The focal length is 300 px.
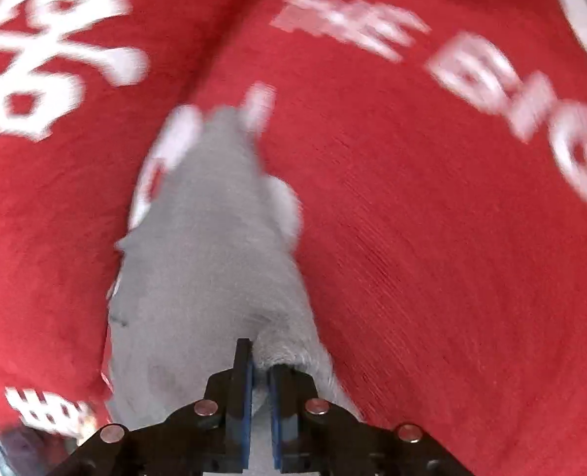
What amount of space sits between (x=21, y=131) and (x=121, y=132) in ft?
0.295

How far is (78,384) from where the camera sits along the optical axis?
45.3 centimetres

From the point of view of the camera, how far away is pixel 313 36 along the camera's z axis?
171mm

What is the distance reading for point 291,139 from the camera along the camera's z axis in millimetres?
175

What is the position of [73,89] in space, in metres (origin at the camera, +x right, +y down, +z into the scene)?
(-0.160, -0.119, 0.165)

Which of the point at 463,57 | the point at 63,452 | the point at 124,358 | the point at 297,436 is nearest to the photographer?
the point at 297,436

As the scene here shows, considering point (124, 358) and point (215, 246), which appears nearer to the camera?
point (215, 246)

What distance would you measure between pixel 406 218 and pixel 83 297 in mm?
381

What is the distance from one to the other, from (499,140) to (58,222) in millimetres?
341

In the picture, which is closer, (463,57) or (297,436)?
(297,436)

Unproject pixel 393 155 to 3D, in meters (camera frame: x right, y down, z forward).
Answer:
(0.049, -0.041, 0.139)

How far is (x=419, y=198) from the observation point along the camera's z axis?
130 mm

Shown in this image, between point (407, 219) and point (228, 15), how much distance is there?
0.711 feet

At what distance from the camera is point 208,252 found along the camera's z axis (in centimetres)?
16.5

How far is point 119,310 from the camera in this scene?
0.315m

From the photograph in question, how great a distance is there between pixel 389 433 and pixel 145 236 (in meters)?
0.247

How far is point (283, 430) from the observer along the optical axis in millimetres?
67

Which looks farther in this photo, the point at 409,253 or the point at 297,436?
the point at 409,253

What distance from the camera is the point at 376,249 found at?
14.1 cm

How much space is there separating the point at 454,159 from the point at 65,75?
0.828 feet

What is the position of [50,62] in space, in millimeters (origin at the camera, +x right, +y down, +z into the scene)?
(-167, -135, 139)

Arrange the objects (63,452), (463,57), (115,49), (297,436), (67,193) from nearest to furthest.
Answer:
(297,436) → (463,57) → (115,49) → (67,193) → (63,452)

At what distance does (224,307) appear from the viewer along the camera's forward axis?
5.92 inches
